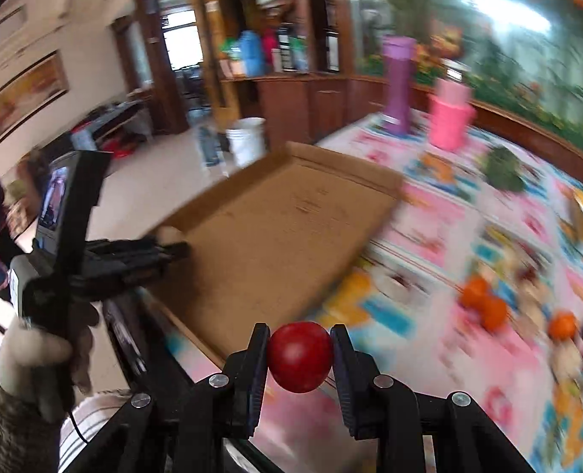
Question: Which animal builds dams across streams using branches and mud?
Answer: Beavers build dams from branches and mud.

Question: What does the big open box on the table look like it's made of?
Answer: It looks like it's made of brown cardboard.

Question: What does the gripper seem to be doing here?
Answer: It seems to be holding a round red object above a table.

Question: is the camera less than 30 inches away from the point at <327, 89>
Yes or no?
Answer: no

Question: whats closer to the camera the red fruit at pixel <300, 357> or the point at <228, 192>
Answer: the red fruit at pixel <300, 357>

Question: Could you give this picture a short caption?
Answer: Gripper holding a red ball-like object over a colourful table

